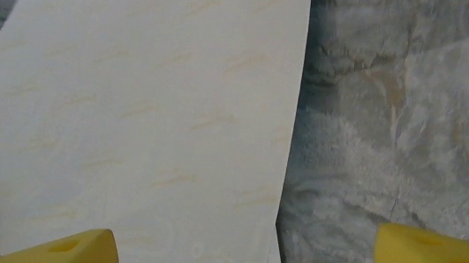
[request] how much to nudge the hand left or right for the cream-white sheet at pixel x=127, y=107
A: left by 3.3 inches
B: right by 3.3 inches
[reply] A
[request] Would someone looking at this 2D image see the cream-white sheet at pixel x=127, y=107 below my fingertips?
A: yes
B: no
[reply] B
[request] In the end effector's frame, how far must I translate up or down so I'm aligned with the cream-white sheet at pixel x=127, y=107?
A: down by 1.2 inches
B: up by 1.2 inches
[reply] A
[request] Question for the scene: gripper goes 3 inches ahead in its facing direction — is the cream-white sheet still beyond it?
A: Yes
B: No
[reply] A
